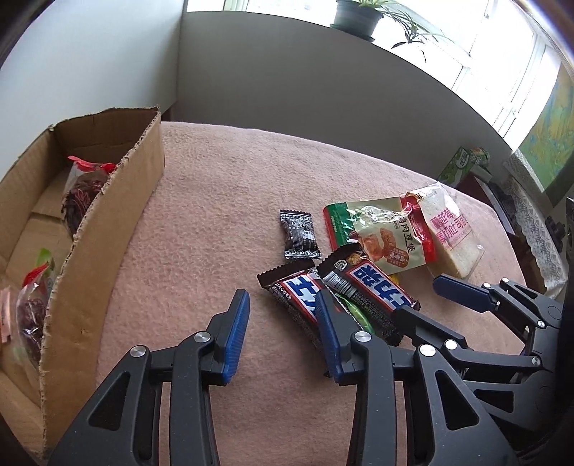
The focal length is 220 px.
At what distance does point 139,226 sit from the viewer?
14.8cm

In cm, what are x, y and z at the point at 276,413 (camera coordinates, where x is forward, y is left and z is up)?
(9.7, 0.4, -10.1)

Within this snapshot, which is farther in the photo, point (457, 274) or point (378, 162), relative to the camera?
point (378, 162)

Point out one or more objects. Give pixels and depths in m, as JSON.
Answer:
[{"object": "green-and-red snack bag", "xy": [380, 233], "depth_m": 0.173}, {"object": "open cardboard box", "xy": [107, 222], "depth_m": 0.096}, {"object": "small black candy", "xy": [299, 235], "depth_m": 0.167}]

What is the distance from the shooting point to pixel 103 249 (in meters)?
0.096

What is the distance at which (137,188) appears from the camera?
13.1cm

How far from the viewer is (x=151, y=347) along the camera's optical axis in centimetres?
10.3

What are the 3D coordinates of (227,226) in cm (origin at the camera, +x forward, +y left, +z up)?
(16.6, 4.3, 0.9)

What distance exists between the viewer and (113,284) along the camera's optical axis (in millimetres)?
114

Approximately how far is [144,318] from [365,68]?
2.490ft

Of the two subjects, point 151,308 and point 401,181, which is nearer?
point 151,308

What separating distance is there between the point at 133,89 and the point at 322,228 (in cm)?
49.1

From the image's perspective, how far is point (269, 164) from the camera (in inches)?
8.78

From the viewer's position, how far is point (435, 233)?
17.9cm

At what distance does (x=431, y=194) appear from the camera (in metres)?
0.200

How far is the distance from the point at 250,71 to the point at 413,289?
0.668m

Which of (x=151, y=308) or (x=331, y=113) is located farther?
(x=331, y=113)

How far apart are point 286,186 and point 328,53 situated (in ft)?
1.840
